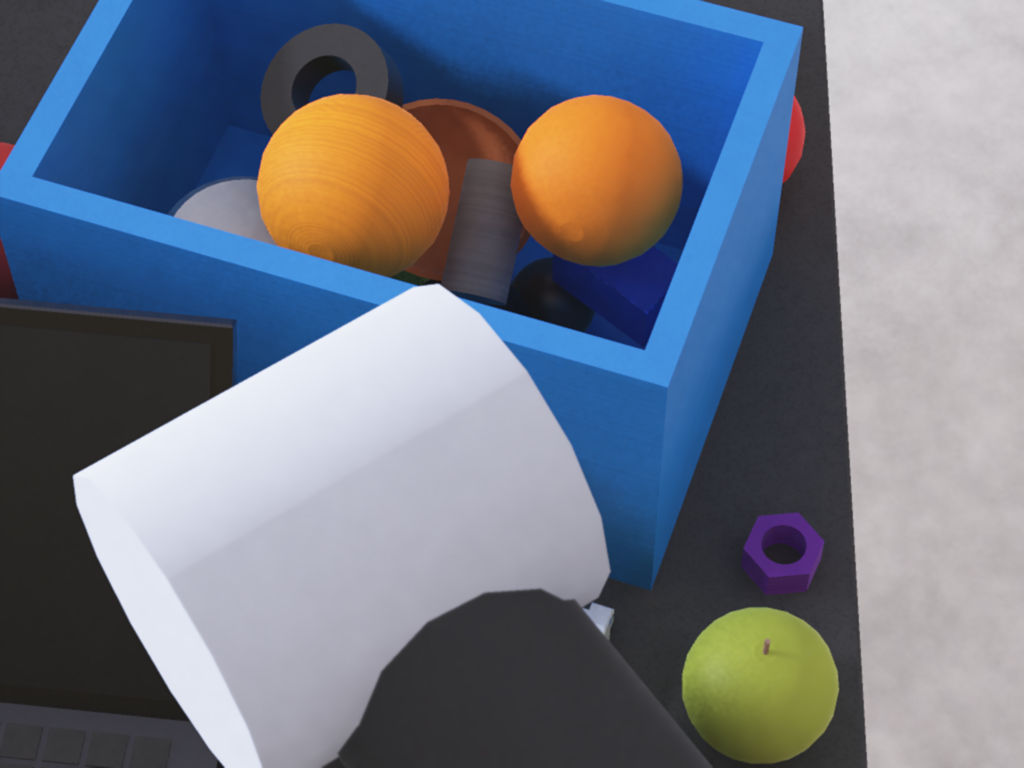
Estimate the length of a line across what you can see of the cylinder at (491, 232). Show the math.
Real size ≈ 2.9 cm
Opposite edges: (454, 224), (519, 238)
Size in pixels = √((519 − 454)² + (238 − 224)²) = 66 px
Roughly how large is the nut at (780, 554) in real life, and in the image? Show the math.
Real size ≈ 4.0 cm
Opposite edges: (764, 592), (799, 514)
Size in pixels = √((799 − 764)² + (592 − 514)²) = 85 px
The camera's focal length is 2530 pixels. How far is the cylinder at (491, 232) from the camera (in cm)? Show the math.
Distance from the camera = focal length × real size ÷ size in pixels = 2530 × 2.9 ÷ 66 = 111.2 cm
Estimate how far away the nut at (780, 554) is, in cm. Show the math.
Distance from the camera = focal length × real size ÷ size in pixels = 2530 × 4.0 ÷ 85 = 119.1 cm
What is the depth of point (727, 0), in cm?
134.7
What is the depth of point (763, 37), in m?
1.11
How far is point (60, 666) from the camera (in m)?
1.10
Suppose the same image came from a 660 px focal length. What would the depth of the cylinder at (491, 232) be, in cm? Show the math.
Distance from the camera = focal length × real size ÷ size in pixels = 660 × 2.9 ÷ 66 = 29.0 cm
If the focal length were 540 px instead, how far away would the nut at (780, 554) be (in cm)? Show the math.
Distance from the camera = focal length × real size ÷ size in pixels = 540 × 4.0 ÷ 85 = 25.4 cm
